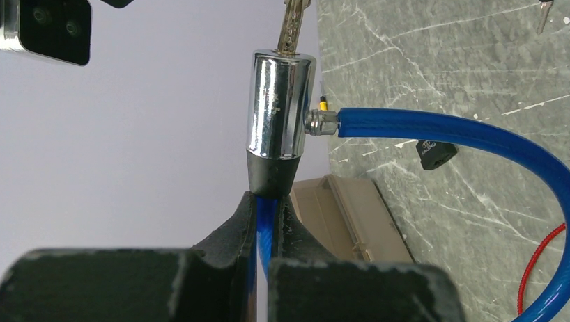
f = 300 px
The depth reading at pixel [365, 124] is 11.8 centimetres.
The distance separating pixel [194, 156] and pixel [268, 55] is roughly 65.9 centimetres.
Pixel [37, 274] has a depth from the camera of 3.2 centimetres.
